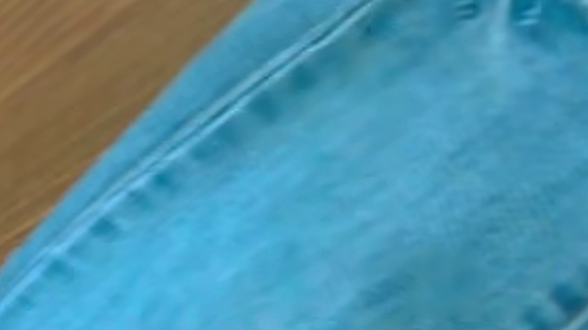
Weighing the surface at (18,273) against the surface at (352,182) for camera distance, the nearer is the surface at (352,182).
The vector from the surface at (118,301) to the surface at (352,182) has a length of 10.1 centimetres.
The camera is separated from the surface at (482,237) by 20.2 centimetres.
Of the surface at (459,277) and the surface at (118,301), the more distant from the viewpoint is the surface at (118,301).
Measured from the camera, the surface at (529,150) is 20.1 centimetres away.
The depth at the surface at (188,111) is 25.2 centimetres.
